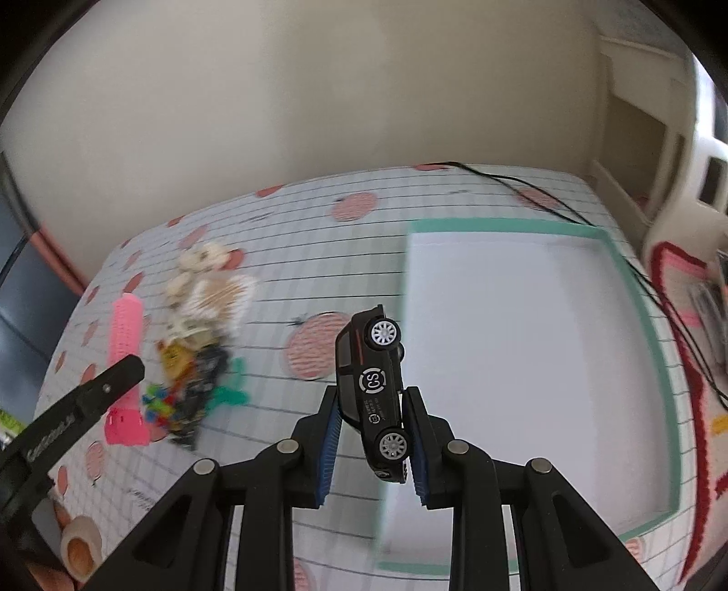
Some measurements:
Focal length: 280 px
Prompt: How far away from the viewer does point <177, 511> sit? Round it.
Response: Somewhere near 5 cm.

Prompt: How far away from the viewer does point <432, 125> sit? Round it.
Response: Somewhere near 40 cm.

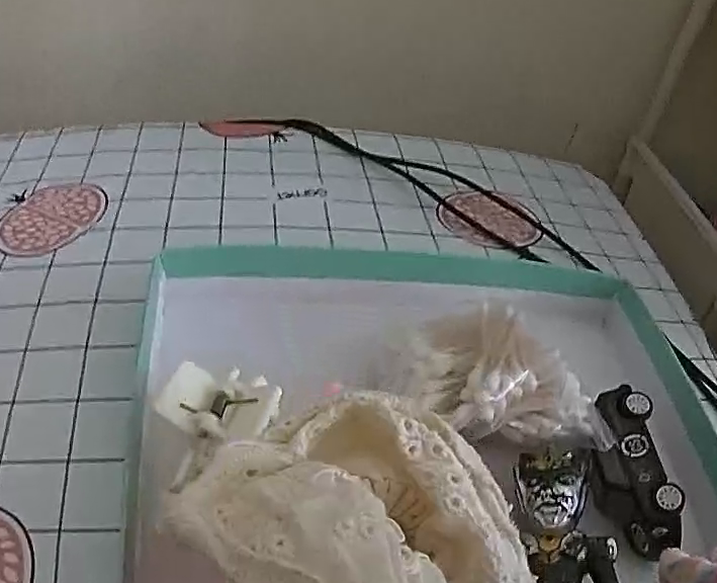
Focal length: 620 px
Prompt: How far away from the viewer does point <346, 300> sit? Round it.
Response: Somewhere near 28 cm.

Prompt: How far away from the viewer does point <228, 425> sit? Round it.
Response: Somewhere near 18 cm.

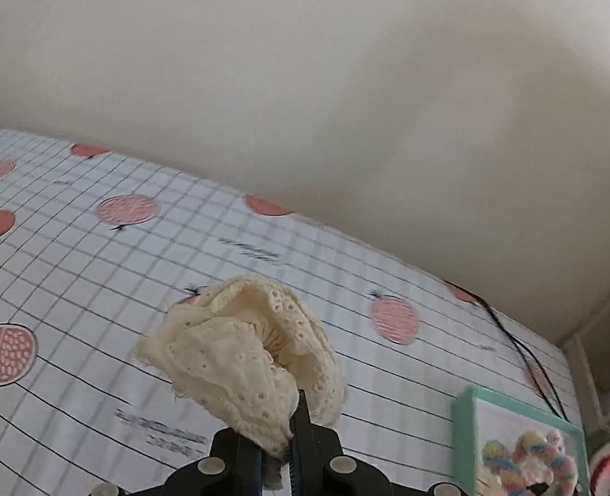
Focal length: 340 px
Prompt: How far away from the viewer does point <174, 411> sit? Round it.
Response: Somewhere near 20 cm.

Prompt: How far away from the viewer does point <444, 191> sit? Round it.
Response: Somewhere near 47 cm.

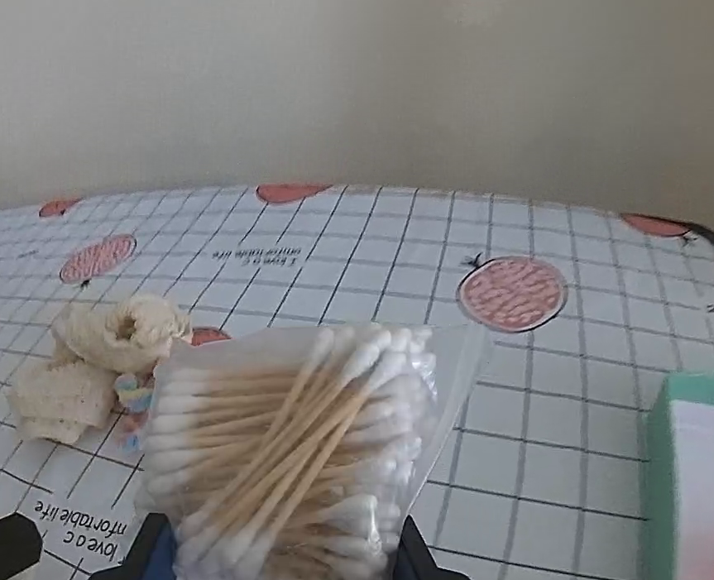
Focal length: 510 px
Prompt: How far away from the viewer does point <312, 502> sit? Round it.
Response: Somewhere near 10 cm.

Prompt: How far away from the viewer does point <193, 534> sit? Round it.
Response: Somewhere near 9 cm.

